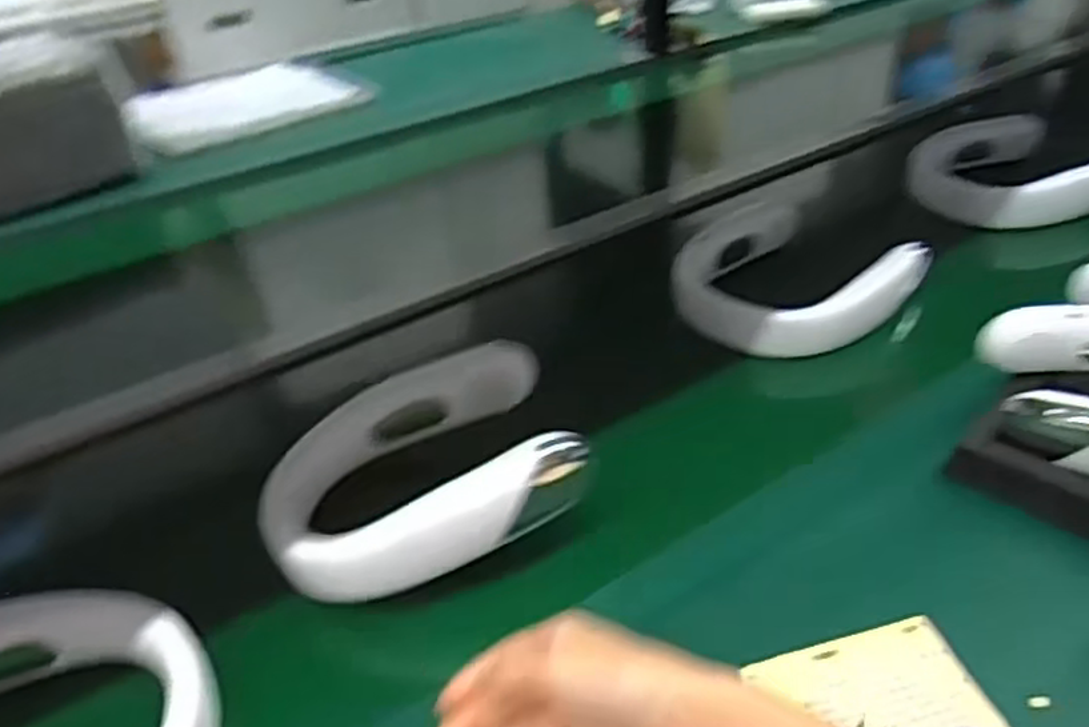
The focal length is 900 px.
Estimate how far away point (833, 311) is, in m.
0.811
